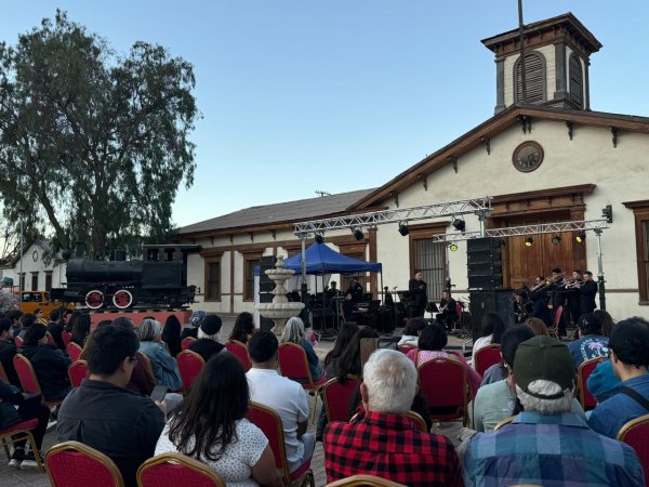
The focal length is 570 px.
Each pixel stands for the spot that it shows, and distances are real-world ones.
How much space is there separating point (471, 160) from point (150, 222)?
16.1 meters

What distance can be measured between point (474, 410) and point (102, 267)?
19719 millimetres

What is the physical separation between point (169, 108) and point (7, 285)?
1780 centimetres

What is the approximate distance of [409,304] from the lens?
629 inches

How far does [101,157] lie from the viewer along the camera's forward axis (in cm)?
2686

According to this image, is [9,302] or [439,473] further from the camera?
[9,302]

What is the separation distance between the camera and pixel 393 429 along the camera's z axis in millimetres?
2252

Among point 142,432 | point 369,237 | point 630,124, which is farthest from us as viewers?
point 369,237

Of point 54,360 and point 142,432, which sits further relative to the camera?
point 54,360

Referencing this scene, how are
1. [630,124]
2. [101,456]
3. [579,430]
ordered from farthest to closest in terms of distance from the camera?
1. [630,124]
2. [101,456]
3. [579,430]

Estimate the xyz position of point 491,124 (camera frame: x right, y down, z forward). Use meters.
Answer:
(5.19, -3.68, 17.56)

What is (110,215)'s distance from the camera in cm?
2641

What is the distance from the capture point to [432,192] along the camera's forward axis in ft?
63.1

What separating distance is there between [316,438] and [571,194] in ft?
45.3

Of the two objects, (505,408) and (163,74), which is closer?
(505,408)

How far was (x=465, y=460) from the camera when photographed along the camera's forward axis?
2146 millimetres

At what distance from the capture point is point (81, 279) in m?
20.7

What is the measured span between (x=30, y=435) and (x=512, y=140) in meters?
15.9

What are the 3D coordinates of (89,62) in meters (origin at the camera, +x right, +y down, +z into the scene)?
(-11.13, -8.57, 26.73)

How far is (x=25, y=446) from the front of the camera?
522 centimetres

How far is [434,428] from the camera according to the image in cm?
591

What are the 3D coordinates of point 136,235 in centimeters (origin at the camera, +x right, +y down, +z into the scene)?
(-898, -39, 2705)

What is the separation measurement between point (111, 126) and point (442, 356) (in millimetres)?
25574
